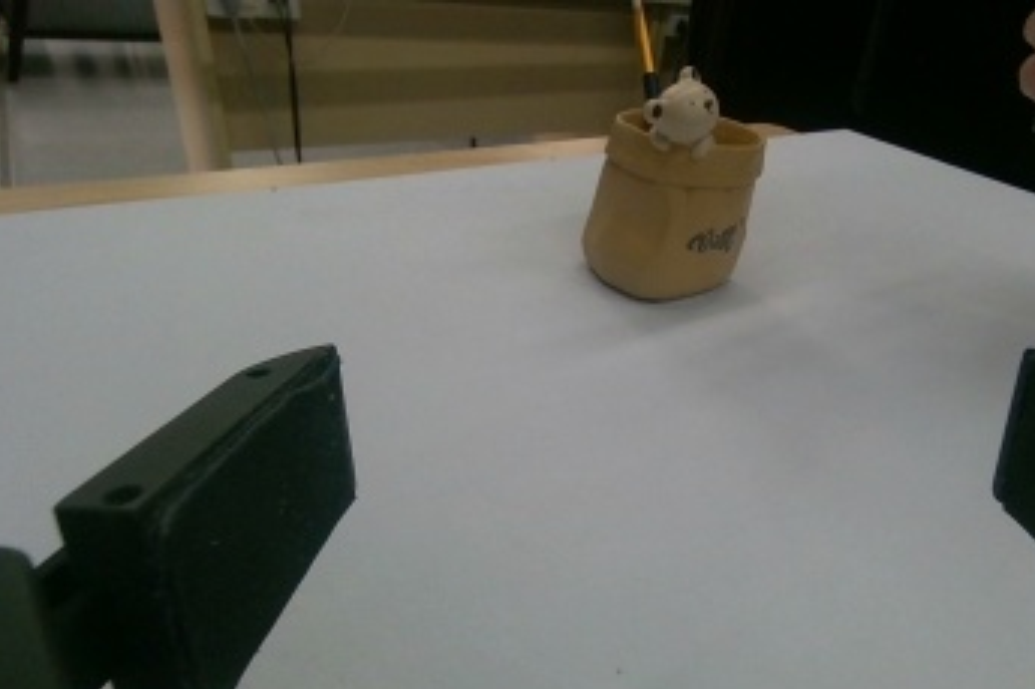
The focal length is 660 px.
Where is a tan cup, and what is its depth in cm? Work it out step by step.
Position in the image: (663, 233)
Edge pixels: (595, 187), (744, 224)
Apparent span = √((744 - 595)² + (224 - 187)²) = 154 px
Physical span ≈ 7.6 cm
Depth = focal length · physical span / apparent span = 660 · 7.6 / 154 = 32.6 cm
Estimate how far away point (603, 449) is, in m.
0.23
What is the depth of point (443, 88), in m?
1.63
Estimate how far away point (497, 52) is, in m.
1.66
